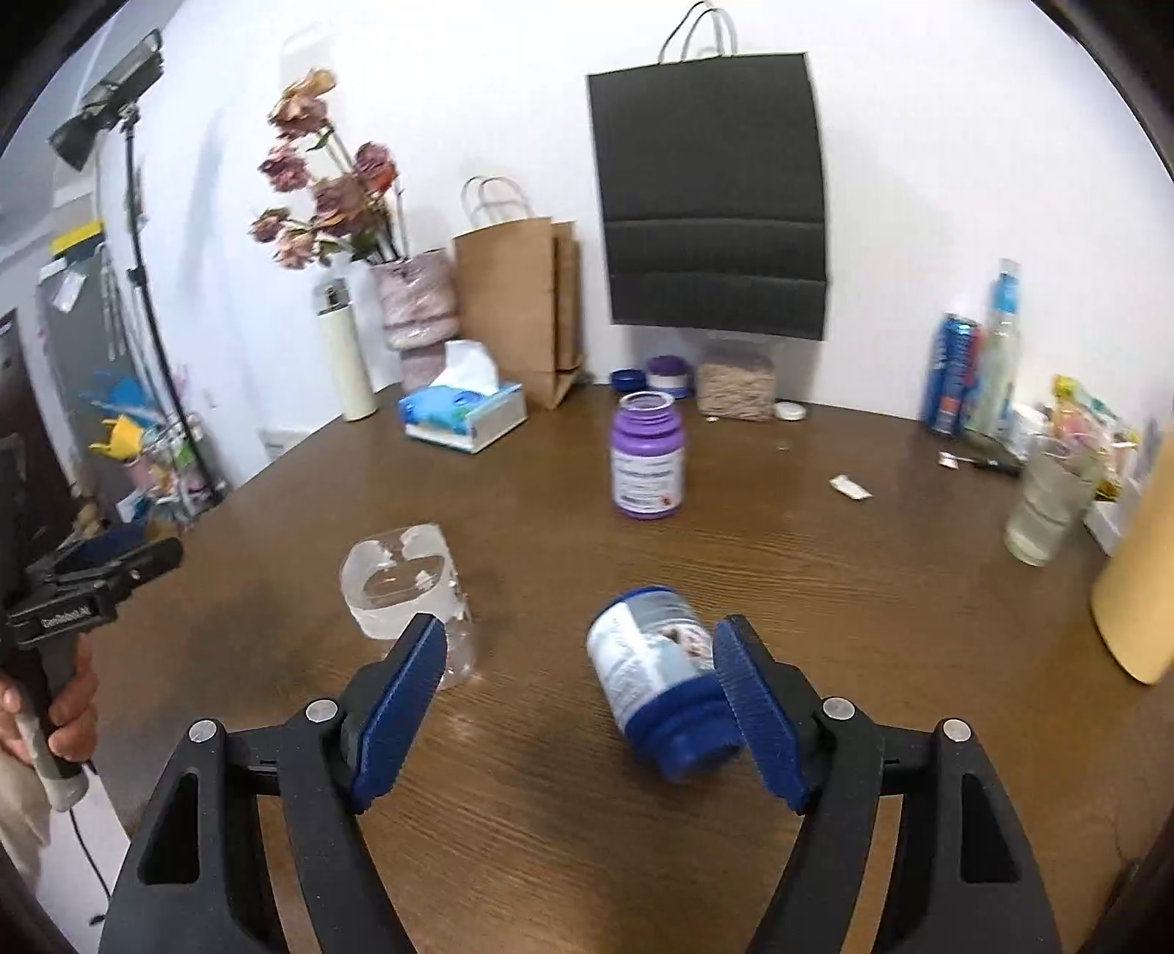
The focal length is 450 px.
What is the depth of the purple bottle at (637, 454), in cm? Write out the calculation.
Physical span: about 6.2 cm
Endpoints: (610, 454), (685, 454)
Apparent span = 685 - 610 = 75 px
Distance from the camera = focal length * physical span / apparent span = 450 * 6.2 / 75 = 37.2 cm
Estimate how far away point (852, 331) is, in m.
0.496
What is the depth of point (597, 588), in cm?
32.9
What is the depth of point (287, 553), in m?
0.399
